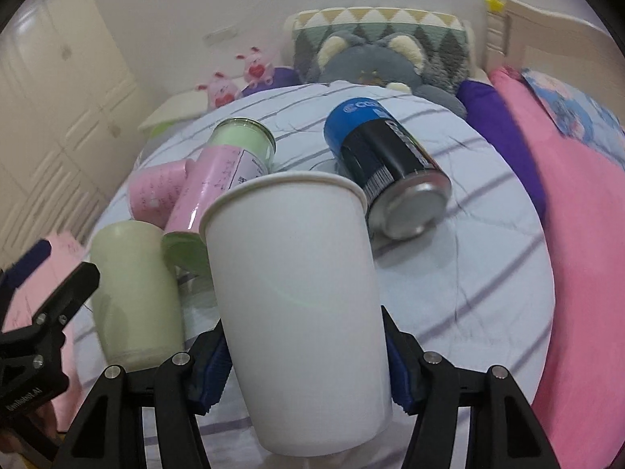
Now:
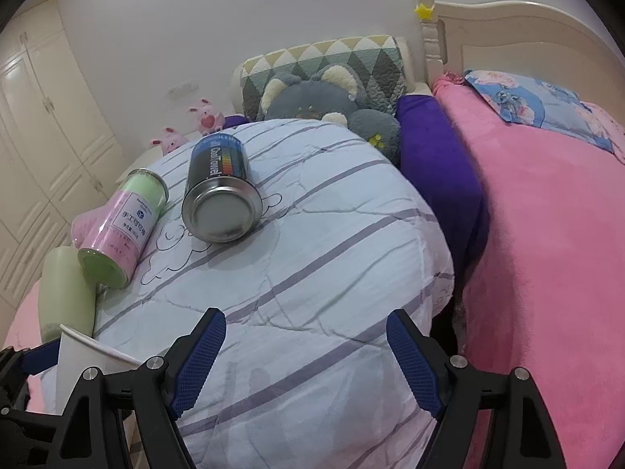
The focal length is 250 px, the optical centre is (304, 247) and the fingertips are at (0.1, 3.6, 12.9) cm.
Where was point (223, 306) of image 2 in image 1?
[419, 318]
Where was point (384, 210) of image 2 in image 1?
[532, 231]
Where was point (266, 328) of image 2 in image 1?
[469, 343]
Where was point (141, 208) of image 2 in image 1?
[258, 172]
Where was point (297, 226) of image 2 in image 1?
[471, 233]
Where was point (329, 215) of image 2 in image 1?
[496, 227]
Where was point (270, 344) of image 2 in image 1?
[477, 358]
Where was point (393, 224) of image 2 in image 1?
[541, 247]
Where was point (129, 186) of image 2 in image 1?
[226, 139]
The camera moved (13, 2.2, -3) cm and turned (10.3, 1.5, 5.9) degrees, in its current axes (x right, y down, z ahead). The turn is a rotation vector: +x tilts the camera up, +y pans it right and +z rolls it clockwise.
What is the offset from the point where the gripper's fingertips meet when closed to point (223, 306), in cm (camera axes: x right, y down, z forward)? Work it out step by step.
In image 1: (419, 318)
Lens distortion: too large to triangulate
Estimated depth ≈ 16.2 cm
Right of the camera ≈ -5.6 cm
Down from the camera ≈ 4.1 cm
From the fingertips = (right, down, depth) - fingertips = (-5.6, 4.1, 16.2) - (0.1, 3.6, 12.9) = (-5.7, 0.5, 3.3) cm
Between the fingers? no
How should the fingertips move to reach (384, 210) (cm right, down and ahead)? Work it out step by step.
In image 1: (532, 231)
Lens distortion: too large to triangulate
Estimated depth ≈ 18.3 cm
Right of the camera ≈ 6.1 cm
Down from the camera ≈ -2.8 cm
From the fingertips = (right, down, depth) - fingertips = (6.1, -2.8, 18.3) - (0.1, 3.6, 12.9) = (6.0, -6.4, 5.4) cm
Between the fingers? no
